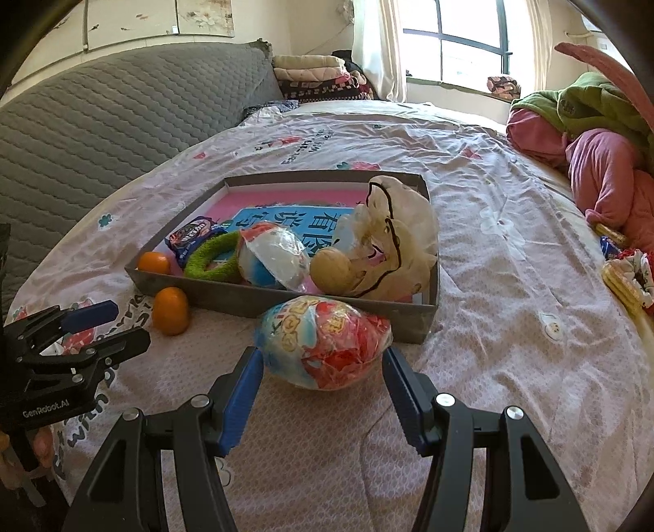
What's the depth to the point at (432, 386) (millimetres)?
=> 82
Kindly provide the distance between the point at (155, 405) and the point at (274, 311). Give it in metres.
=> 0.121
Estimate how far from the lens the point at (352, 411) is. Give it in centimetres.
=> 12.8
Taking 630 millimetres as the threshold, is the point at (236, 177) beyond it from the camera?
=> no
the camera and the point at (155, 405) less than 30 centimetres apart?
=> yes
